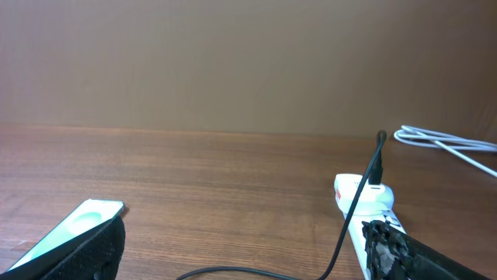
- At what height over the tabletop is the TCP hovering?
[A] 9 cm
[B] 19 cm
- [B]
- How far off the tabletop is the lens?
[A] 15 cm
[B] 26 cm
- [B]
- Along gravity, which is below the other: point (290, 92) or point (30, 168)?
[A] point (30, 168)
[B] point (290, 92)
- [A]
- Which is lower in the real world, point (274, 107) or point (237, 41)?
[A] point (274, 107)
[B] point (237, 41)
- [A]
